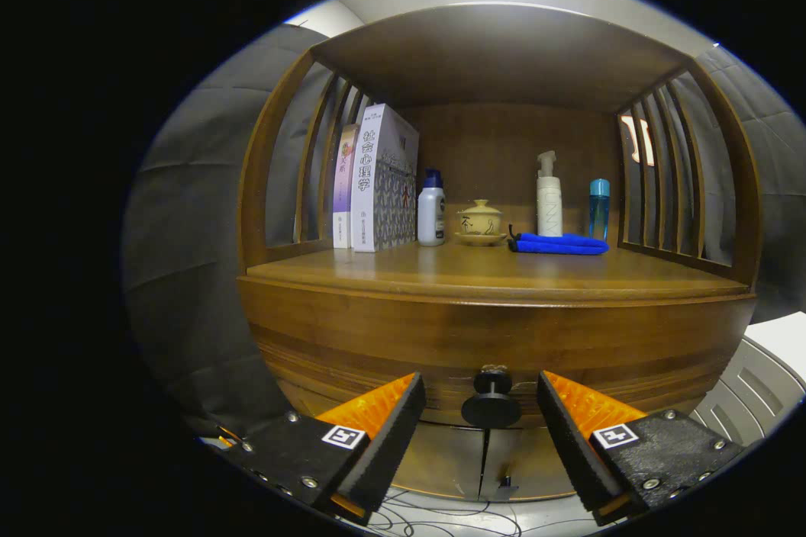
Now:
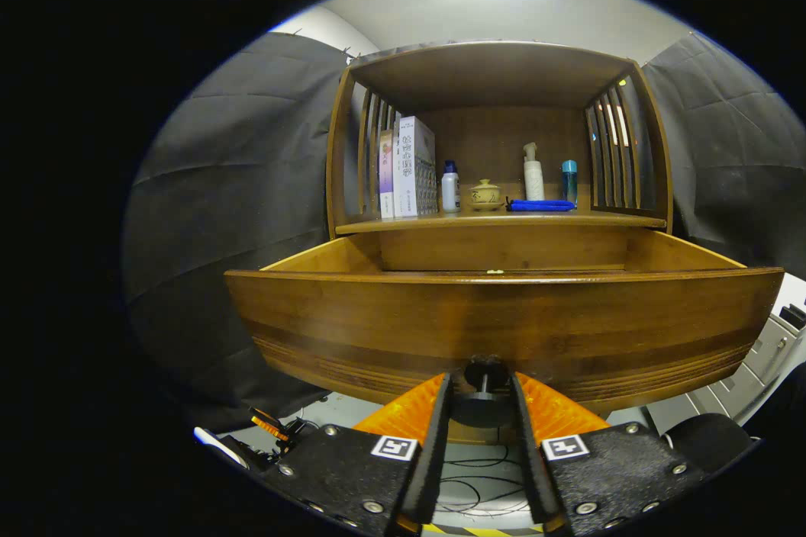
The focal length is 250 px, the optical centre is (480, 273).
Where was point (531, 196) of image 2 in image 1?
[545, 227]
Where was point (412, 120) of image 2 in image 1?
[381, 109]
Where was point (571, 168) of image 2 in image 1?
[601, 191]
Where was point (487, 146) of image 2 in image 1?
[488, 154]
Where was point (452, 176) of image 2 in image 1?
[434, 192]
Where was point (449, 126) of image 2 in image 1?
[441, 126]
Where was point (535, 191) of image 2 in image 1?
[551, 221]
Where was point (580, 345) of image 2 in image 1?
moved
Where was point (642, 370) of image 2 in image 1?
moved
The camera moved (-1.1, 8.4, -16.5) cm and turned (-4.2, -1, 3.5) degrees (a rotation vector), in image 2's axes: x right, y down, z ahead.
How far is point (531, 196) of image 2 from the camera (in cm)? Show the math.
In image 1: (545, 227)
Lens distortion: too large to triangulate
Depth ≈ 56.0 cm
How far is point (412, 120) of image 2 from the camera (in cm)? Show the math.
In image 1: (381, 109)
Lens distortion: too large to triangulate
Depth ≈ 40.0 cm
